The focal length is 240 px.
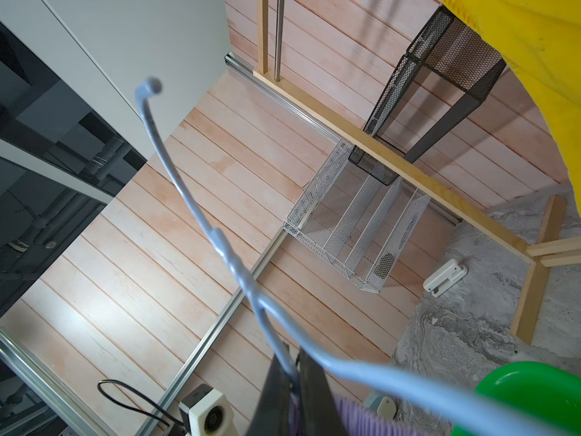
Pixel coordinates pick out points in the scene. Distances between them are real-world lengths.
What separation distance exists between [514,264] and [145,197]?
97.4 cm

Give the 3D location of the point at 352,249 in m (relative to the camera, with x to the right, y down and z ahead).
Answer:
(0.176, 0.083, 0.692)

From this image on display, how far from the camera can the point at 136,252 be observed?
0.753 meters

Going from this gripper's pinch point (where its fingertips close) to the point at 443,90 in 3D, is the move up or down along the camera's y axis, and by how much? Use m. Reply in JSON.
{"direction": "up", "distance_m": 0.311}

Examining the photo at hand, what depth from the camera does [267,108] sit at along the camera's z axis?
875 mm

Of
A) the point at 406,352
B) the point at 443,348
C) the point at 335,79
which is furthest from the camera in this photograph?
the point at 335,79

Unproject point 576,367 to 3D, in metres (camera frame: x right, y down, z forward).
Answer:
(0.354, 0.173, 0.295)

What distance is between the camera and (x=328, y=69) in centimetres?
67.4

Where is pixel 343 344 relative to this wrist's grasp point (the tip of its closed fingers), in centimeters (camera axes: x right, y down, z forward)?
(15.2, 29.4, 61.5)

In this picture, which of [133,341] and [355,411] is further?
[133,341]

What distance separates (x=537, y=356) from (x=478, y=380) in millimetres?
97

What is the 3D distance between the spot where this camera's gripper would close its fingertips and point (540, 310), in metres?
0.483

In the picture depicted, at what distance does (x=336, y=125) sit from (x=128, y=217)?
0.702 metres

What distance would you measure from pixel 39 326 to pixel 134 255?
0.945 feet

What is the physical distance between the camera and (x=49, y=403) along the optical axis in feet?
2.047

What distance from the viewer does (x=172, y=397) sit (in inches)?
25.71

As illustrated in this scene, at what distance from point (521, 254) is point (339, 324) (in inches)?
18.44

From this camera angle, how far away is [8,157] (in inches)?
57.34

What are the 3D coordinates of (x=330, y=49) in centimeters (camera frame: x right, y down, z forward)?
(10.4, -40.7, 62.4)

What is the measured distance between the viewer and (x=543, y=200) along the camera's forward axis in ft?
1.603

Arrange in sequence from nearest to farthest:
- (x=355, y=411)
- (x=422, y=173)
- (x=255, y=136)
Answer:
1. (x=355, y=411)
2. (x=422, y=173)
3. (x=255, y=136)

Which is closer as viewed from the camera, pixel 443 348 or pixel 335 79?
pixel 443 348

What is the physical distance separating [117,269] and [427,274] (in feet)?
3.104

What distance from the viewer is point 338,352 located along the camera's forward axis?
70.6cm

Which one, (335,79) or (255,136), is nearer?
(335,79)

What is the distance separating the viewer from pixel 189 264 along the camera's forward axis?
751 millimetres

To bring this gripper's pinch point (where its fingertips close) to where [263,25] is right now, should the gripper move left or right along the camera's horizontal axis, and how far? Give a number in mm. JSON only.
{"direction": "left", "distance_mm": 44}
